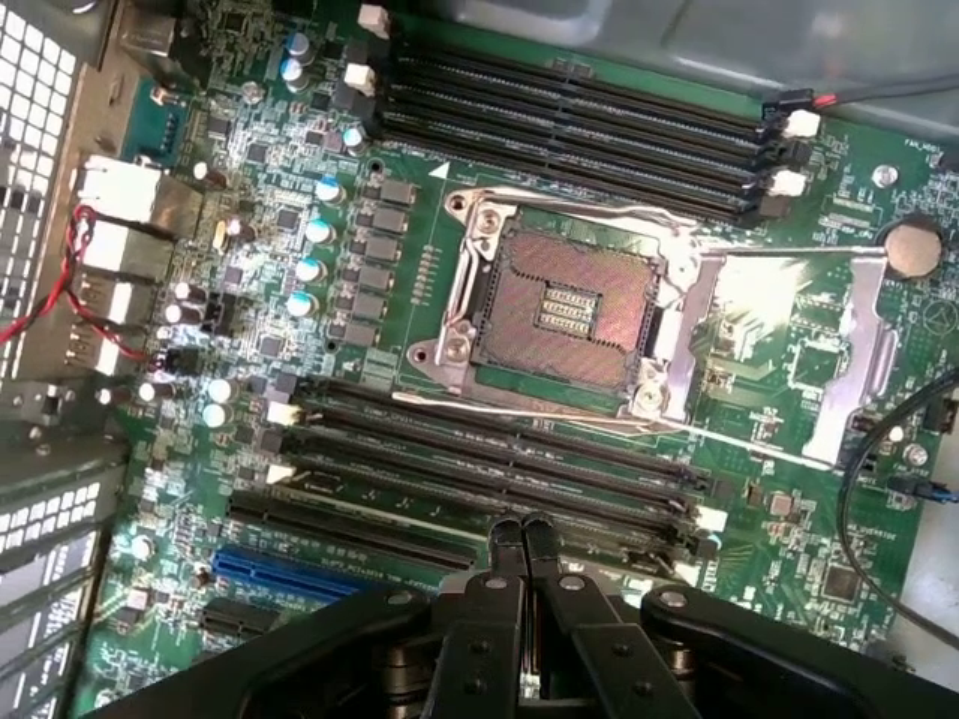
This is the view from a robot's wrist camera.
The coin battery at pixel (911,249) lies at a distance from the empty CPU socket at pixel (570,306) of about twelve centimetres.
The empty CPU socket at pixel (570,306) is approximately six centimetres in width.
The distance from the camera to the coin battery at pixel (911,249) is twenty centimetres.
